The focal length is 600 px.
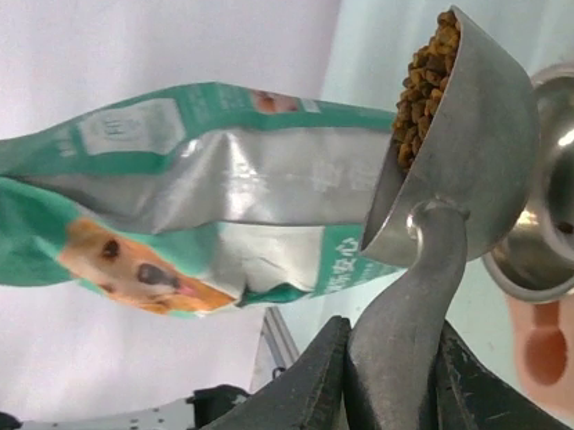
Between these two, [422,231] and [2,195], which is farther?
[2,195]

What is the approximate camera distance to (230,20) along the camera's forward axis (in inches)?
35.17

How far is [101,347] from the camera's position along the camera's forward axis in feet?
3.351

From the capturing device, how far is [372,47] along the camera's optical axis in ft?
2.399

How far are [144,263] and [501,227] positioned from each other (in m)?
0.312

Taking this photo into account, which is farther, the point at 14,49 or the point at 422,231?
the point at 14,49

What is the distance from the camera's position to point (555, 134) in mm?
351

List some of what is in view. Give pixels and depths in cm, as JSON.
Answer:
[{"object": "grey metal scoop", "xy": [472, 159], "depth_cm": 16.5}]

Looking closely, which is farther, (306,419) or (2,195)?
(2,195)

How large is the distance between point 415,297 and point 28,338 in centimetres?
97.4

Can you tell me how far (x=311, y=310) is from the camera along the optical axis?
0.827 metres

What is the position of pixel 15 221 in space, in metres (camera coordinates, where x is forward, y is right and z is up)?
(0.399, -0.164, -0.005)

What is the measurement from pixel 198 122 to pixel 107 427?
442mm

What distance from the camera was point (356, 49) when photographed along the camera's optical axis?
78.8cm

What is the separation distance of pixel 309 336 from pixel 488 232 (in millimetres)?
682

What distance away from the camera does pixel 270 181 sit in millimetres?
427

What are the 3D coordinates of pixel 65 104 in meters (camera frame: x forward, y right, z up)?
(0.891, -0.297, 0.150)

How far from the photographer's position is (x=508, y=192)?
0.169 meters
